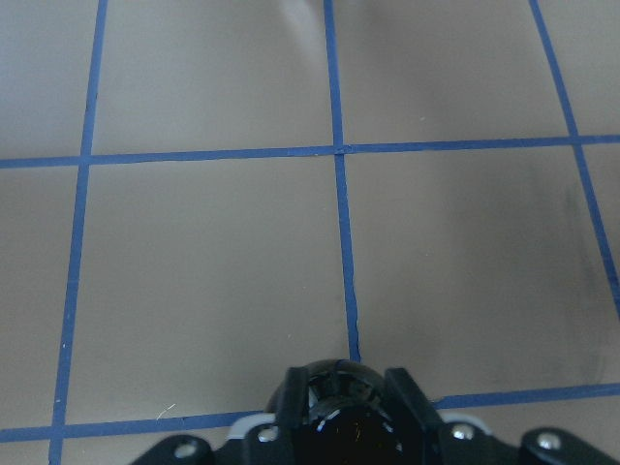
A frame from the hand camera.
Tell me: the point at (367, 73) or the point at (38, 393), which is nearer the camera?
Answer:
point at (38, 393)
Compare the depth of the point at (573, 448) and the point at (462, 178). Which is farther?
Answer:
point at (462, 178)
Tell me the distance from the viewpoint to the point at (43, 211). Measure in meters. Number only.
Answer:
0.409
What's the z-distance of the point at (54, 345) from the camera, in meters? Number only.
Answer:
0.372
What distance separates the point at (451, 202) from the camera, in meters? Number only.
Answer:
0.427
